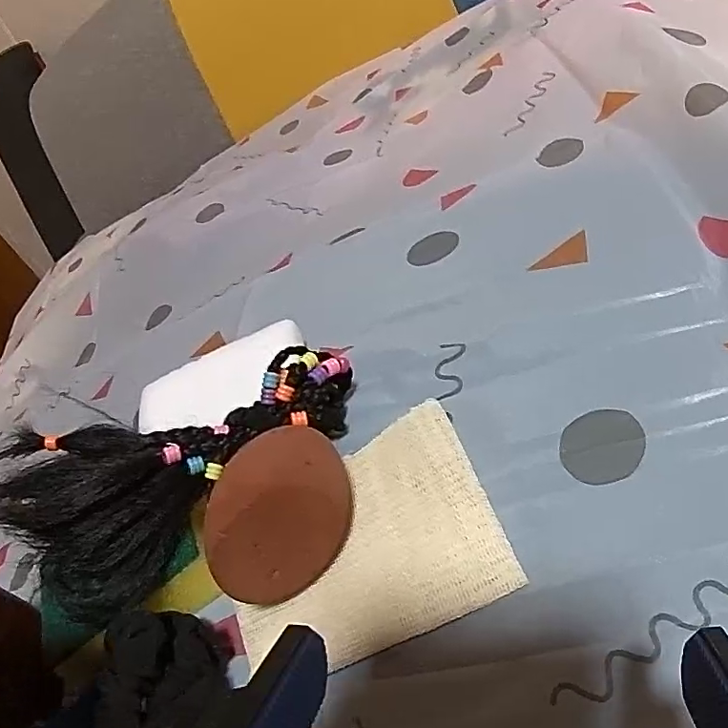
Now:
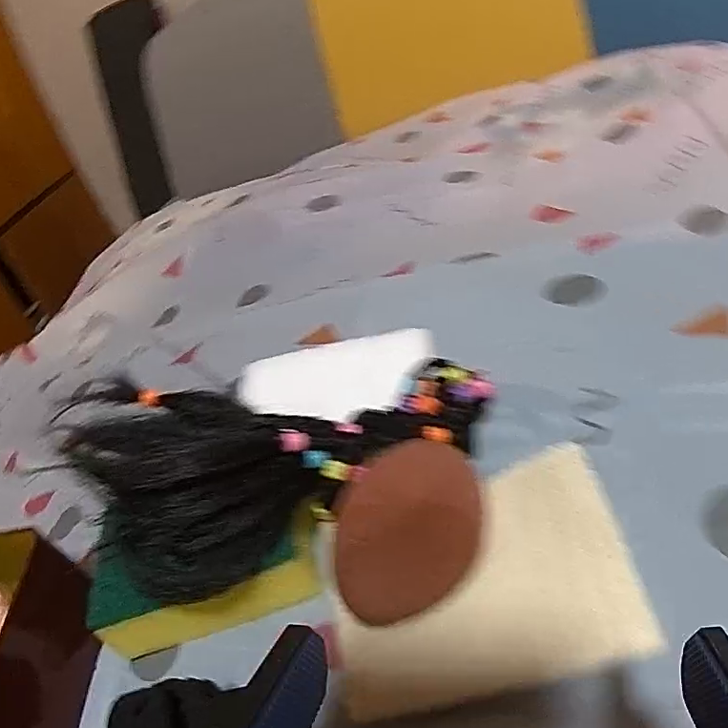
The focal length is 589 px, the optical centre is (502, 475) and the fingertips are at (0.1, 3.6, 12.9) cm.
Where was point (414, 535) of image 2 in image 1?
[272, 518]
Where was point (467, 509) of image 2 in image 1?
[325, 485]
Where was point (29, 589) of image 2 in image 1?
out of view
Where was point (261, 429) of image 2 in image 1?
[147, 448]
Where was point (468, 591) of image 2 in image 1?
[340, 560]
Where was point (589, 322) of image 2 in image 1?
[450, 277]
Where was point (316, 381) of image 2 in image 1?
[196, 390]
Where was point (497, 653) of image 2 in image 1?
[372, 613]
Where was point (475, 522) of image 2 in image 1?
[341, 494]
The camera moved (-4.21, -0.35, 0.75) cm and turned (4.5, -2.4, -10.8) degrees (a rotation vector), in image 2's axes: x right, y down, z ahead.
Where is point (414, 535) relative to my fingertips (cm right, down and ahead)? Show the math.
Match in image 1: (272, 518)
Lens distortion: too large to triangulate
Depth by eye ≈ 16.7 cm
Right of the camera = (x - centre x) · depth / focal length = (414 - 502) · 16.7 / 589 = -2.5 cm
Down from the camera = (y - centre y) · depth / focal length = (535 - 475) · 16.7 / 589 = 1.7 cm
Offset = (right, down, depth) - fingertips = (-2.5, 1.7, 16.7) - (0.1, 3.6, 12.9) = (-2.6, -1.9, 3.8) cm
Is that point where the fingertips would close? no
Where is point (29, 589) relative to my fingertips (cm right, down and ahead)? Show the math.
Match in image 1: out of view, so can't triangulate
Depth by eye ≈ 18.4 cm
Right of the camera ≈ -19.9 cm
Down from the camera ≈ 4.8 cm
Offset = (right, down, depth) - fingertips = (-19.9, 4.8, 18.4) - (0.1, 3.6, 12.9) = (-20.0, 1.2, 5.5) cm
Is that point where the fingertips would close? no
